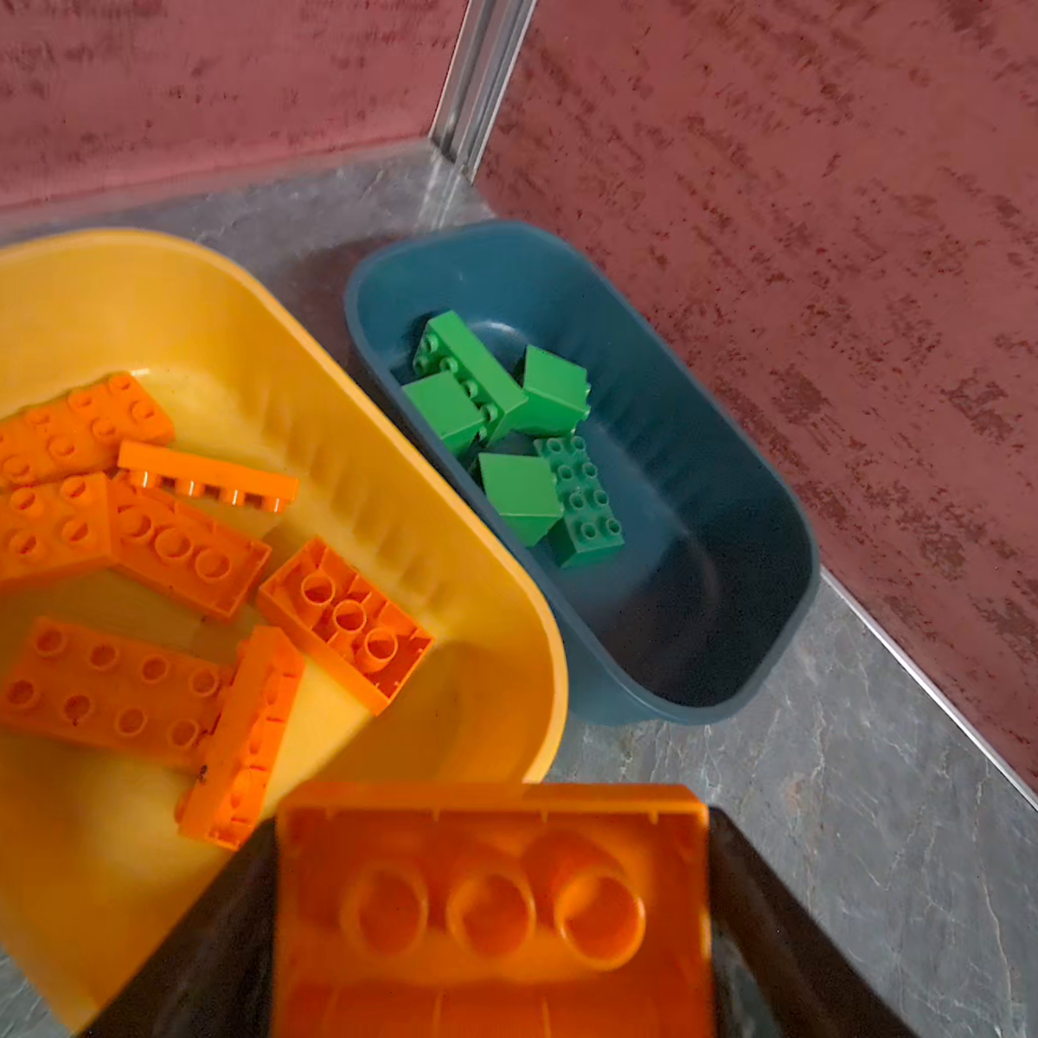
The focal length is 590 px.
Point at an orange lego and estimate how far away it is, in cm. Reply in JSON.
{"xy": [341, 621], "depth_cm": 23.1}
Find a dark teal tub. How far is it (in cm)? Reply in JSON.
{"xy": [681, 614], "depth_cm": 32.2}
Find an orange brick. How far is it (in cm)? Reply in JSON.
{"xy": [64, 438], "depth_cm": 22.7}
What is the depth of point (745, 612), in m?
0.306
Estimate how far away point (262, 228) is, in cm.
34.0
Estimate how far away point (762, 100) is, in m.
0.361
